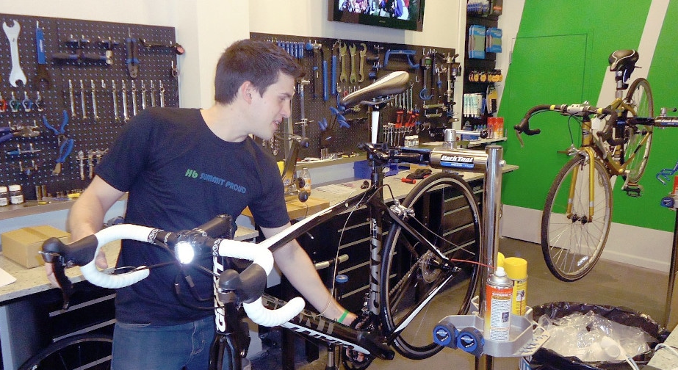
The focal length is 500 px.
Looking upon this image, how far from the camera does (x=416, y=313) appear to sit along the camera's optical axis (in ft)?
6.64

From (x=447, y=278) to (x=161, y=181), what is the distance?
50.9 inches

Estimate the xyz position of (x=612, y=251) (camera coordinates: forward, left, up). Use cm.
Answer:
(456, -248, -60)

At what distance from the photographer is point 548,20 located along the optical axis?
4.68 meters

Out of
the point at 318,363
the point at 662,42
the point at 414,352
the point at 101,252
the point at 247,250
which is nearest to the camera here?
the point at 247,250

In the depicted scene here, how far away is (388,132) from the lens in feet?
12.9

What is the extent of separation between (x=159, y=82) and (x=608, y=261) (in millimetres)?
4070

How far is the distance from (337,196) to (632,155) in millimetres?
1965

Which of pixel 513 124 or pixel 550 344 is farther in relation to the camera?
pixel 513 124

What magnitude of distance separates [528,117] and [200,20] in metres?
1.74

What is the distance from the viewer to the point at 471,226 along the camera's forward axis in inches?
152

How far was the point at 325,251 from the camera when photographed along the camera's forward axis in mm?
2733

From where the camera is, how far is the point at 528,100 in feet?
16.0

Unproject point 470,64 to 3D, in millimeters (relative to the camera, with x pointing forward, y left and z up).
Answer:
(4852, -1268, 1159)

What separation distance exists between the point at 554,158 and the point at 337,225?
2.87 metres

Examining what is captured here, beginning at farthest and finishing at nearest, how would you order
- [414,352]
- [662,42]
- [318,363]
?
[662,42], [318,363], [414,352]

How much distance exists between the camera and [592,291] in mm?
3844

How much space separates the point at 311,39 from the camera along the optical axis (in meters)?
3.42

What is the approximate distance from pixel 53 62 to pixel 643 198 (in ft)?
14.7

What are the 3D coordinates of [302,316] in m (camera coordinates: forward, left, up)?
(1.51, 0.11, -0.40)

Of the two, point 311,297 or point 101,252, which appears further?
point 311,297

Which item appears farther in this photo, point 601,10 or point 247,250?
point 601,10

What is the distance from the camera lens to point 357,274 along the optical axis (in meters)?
2.96
